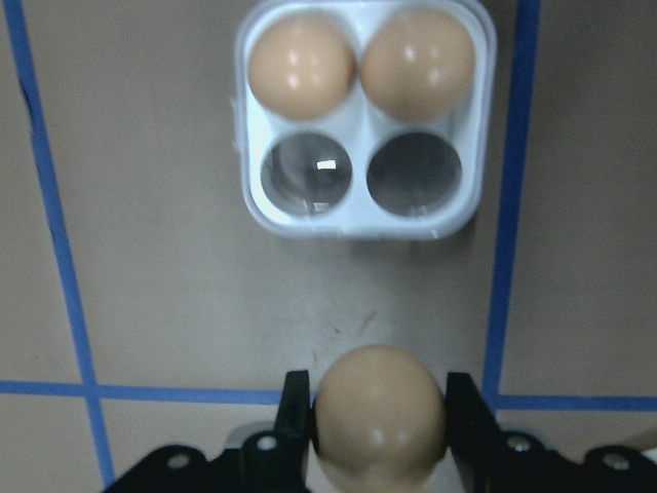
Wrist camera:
[request] How far away from the viewer does the spot at (79,165) sit? Answer in a sentence.
[reply] The spot at (79,165) sits about 0.251 meters away.
[request] What's the z-distance of the spot at (240,145) from the camera? Tell me briefly.
[reply] Looks like 0.239 meters.
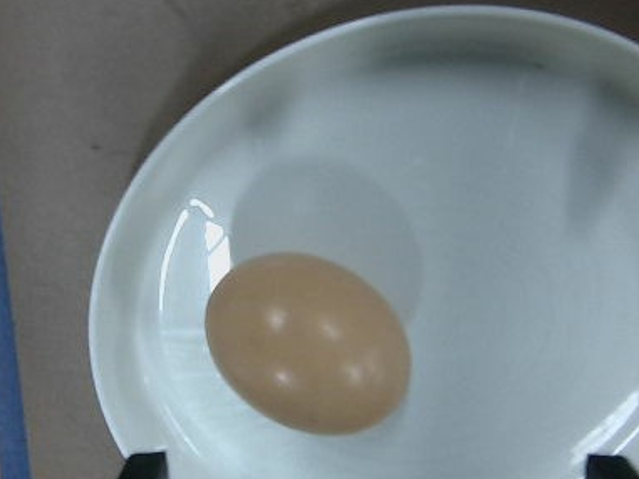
[request] How far away from the viewer does the spot at (99,87) sit? Answer in a sentence.
[reply] The spot at (99,87) sits about 0.193 meters away.
[request] What's the z-distance of the spot at (237,315) from the camera? Tell me briefly.
[reply] Looks like 0.209 meters.
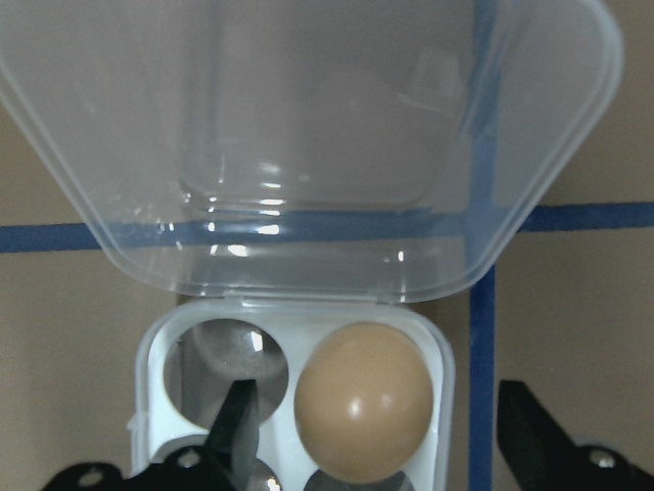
[request] How far away from the viewer does the spot at (549,243) sit? Answer in a sentence.
[reply] The spot at (549,243) sits about 0.187 meters away.
[request] What's the z-distance of the spot at (228,400) from the camera? Tell me briefly.
[reply] Looks like 0.132 meters.
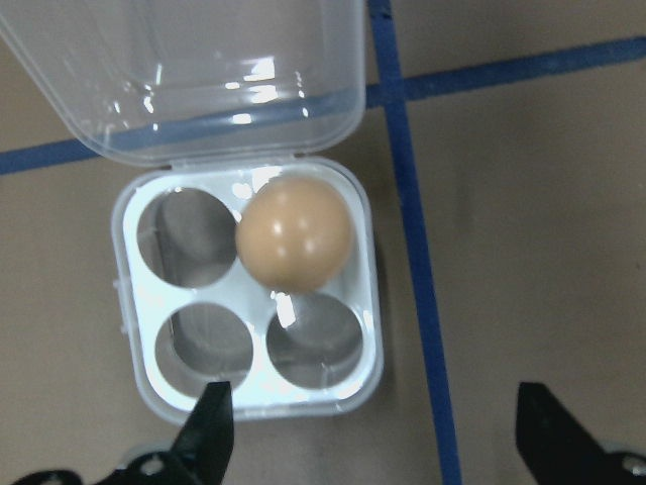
[request] How far away from the viewer does the spot at (584,100) sit? Answer in a sentence.
[reply] The spot at (584,100) sits about 0.215 meters away.
[request] What's the z-distance of the spot at (472,210) from the camera? Tell me briefly.
[reply] Looks like 0.221 meters.
